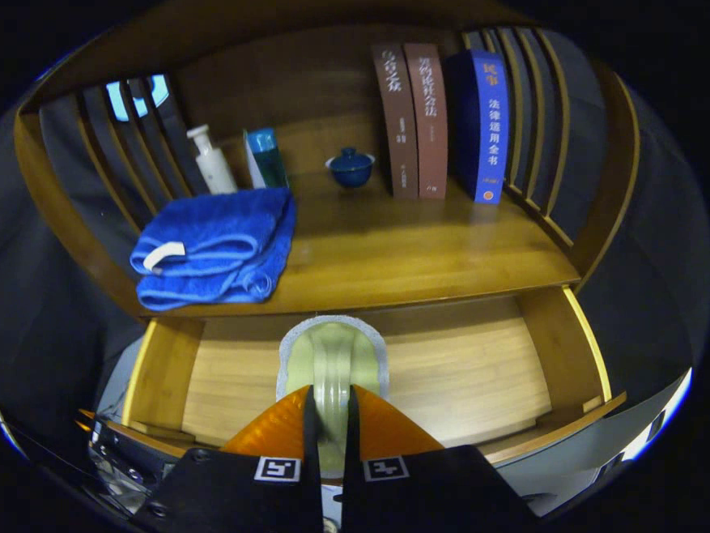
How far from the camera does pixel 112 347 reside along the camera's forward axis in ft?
2.408

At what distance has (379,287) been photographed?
25.0cm

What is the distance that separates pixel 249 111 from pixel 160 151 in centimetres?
17.4

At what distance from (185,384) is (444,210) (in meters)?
0.455

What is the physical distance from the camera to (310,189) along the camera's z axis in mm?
426

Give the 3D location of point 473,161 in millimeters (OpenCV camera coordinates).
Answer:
(160, -162, 306)

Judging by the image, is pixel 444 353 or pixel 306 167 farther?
pixel 306 167

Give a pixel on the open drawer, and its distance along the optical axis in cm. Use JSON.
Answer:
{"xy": [457, 378], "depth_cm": 27.3}

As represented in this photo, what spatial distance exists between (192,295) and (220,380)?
0.526ft

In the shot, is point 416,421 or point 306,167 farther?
point 306,167

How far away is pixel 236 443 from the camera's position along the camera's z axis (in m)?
0.067

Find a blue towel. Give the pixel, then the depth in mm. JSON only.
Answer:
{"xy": [214, 249], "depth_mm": 241}

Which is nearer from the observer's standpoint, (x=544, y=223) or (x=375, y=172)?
(x=544, y=223)

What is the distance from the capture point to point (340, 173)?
1.215 feet

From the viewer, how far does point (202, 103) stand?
0.332 meters

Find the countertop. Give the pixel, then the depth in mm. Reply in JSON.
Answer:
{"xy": [410, 256], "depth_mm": 278}

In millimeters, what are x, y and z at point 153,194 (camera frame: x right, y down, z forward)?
(-286, -126, 289)

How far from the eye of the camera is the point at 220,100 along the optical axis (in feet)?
1.101

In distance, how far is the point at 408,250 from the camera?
28.5 centimetres

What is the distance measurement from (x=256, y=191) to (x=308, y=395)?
11.25 inches
